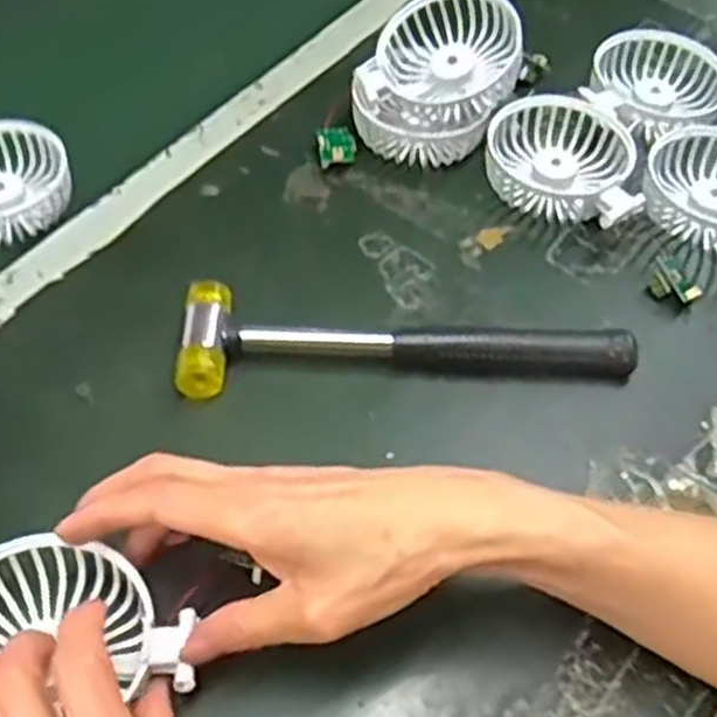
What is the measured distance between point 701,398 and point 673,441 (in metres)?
0.033

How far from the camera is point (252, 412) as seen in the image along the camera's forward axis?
1.526ft

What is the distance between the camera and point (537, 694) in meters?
0.391

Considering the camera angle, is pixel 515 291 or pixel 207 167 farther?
pixel 207 167

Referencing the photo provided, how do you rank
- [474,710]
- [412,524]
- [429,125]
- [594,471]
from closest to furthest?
[412,524] → [474,710] → [594,471] → [429,125]

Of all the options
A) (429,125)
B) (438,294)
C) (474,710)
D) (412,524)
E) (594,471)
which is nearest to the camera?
(412,524)

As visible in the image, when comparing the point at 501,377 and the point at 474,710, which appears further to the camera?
the point at 501,377

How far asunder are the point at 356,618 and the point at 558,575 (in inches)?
3.19

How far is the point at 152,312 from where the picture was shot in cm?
50.0

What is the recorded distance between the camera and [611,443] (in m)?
0.468

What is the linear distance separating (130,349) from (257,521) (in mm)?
178

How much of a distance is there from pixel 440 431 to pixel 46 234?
28.2cm

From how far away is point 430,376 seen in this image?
1.560 ft

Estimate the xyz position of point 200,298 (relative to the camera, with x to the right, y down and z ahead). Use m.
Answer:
(-0.085, -0.032, 0.485)

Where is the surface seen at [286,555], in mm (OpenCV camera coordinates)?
(-27, 74, 342)

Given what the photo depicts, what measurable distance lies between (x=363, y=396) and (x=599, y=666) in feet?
0.559

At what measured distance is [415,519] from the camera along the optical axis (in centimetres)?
34.5

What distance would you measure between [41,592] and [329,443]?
0.151m

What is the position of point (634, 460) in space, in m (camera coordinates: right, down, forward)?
(0.139, 0.052, 0.456)

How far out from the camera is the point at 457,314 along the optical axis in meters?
0.510

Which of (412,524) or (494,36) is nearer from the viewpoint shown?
(412,524)

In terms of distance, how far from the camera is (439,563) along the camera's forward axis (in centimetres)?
34.6

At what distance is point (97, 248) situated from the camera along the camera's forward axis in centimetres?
54.0
